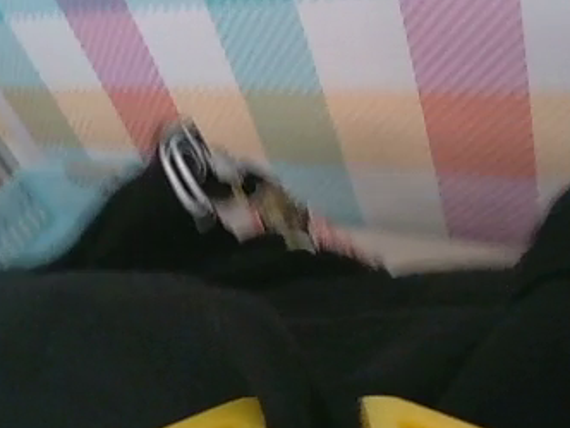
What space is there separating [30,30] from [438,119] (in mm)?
435

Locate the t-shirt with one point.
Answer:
(21, 363)

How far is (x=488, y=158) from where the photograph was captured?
55.3 cm

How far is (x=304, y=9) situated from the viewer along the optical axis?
527 mm

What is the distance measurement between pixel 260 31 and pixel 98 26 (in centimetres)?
18.2

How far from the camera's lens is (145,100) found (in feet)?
2.290

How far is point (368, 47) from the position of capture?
0.527 meters

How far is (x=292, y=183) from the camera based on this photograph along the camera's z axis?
2.254 feet

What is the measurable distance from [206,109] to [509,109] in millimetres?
294

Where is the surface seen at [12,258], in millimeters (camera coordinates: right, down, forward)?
(-318, 51, 801)

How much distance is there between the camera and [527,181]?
551 mm

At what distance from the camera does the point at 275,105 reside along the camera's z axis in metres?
0.620

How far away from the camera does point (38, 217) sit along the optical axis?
82.4 cm

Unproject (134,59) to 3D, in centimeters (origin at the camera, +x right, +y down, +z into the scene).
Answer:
(-14.7, -15.2, 65.8)
